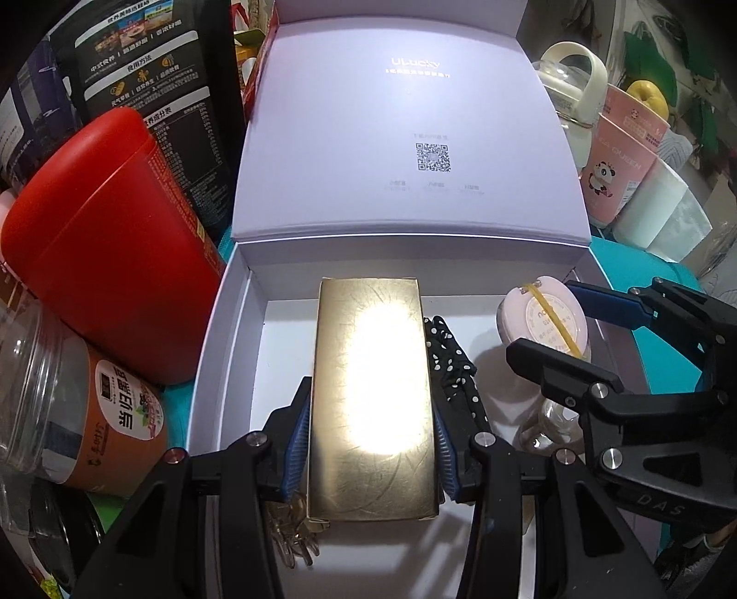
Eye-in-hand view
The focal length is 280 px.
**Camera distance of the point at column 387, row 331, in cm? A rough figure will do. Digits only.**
11

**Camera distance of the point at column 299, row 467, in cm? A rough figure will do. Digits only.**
8

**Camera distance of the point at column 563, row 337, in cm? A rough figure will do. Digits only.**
11

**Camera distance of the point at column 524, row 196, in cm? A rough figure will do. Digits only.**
14

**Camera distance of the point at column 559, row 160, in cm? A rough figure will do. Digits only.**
14

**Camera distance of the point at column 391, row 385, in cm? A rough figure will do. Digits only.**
10

